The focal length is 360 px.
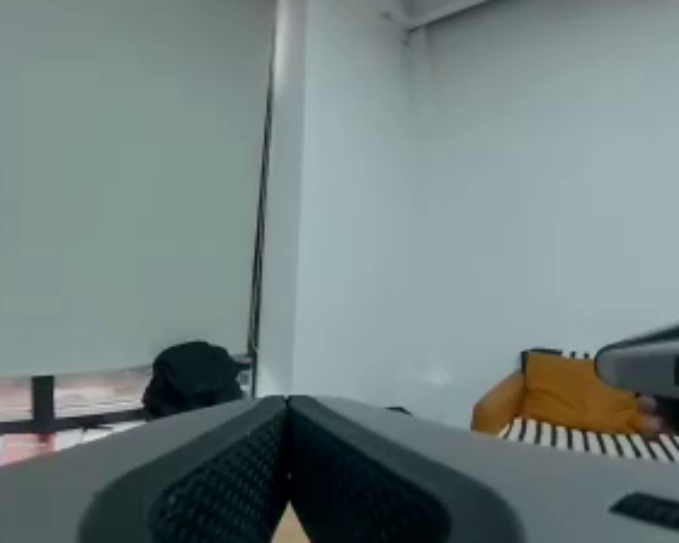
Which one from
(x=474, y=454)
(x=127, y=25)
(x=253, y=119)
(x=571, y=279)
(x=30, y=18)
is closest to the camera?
(x=474, y=454)

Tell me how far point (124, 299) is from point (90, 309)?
0.13 metres

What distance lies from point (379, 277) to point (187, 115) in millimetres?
1254

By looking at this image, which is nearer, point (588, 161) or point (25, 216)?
point (25, 216)

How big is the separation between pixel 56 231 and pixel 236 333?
855 millimetres

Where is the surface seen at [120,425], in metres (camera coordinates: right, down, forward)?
(-0.794, 0.600, 1.187)

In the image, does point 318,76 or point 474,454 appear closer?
point 474,454

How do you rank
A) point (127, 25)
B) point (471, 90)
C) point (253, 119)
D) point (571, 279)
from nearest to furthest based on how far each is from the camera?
point (127, 25), point (253, 119), point (571, 279), point (471, 90)

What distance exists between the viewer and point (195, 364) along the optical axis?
1286mm

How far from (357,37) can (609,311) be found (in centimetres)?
195.7

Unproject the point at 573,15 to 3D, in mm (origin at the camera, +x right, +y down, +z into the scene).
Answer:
(1399, -1400, 1664)

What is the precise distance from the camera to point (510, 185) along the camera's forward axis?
1950mm

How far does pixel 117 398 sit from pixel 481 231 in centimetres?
198.7

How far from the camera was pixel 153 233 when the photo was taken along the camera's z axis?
1.25 metres

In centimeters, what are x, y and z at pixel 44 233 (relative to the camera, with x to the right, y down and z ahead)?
(-92.9, -9.9, 93.8)

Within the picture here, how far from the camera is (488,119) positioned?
2.02 m

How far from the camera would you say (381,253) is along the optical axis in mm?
2003

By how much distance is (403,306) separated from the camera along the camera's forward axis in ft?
7.22

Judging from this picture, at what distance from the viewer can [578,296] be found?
173.0 cm

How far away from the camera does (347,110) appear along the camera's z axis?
5.809ft

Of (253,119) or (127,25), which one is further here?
(253,119)

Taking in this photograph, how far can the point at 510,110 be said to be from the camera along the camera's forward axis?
76.24 inches

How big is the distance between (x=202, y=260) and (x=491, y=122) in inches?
69.99
